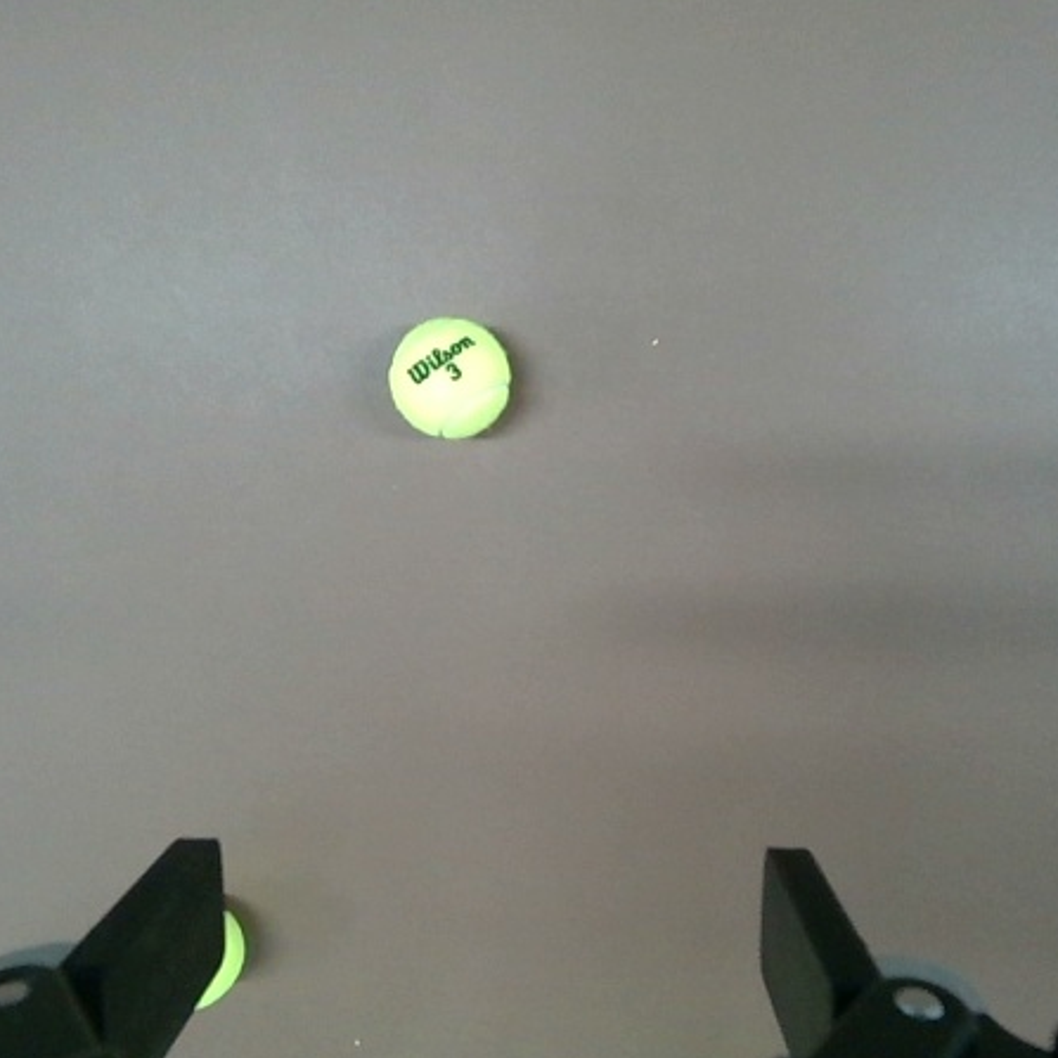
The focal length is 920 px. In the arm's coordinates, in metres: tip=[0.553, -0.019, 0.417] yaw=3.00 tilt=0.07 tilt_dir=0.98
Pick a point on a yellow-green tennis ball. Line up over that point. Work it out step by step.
Yellow-green tennis ball: at (453, 377)
Going straight down, the gripper lands at: (557, 547)
Error right in the image ~ -0.053 m
Error up in the image ~ 0.105 m
Image right, in the arm's axes = (cos(yaw), sin(yaw)) = (cos(3.00), sin(3.00)) = (-0.990, 0.141)
Image up, in the arm's axes = (-sin(yaw), cos(yaw)) = (-0.141, -0.990)
Move = error right * image right + error up * image up = -0.053 * (-0.990, 0.141) + 0.105 * (-0.141, -0.990) = (0.038, -0.111) m
Target = tip + move = (0.553, -0.019) + (0.038, -0.111) = (0.591, -0.130) m
Length of the move = sqrt(0.038**2 + (-0.111)**2) = 0.117 m
Lined up to begin with (within 0.02 m)? 0.117 >= 0.02, so no
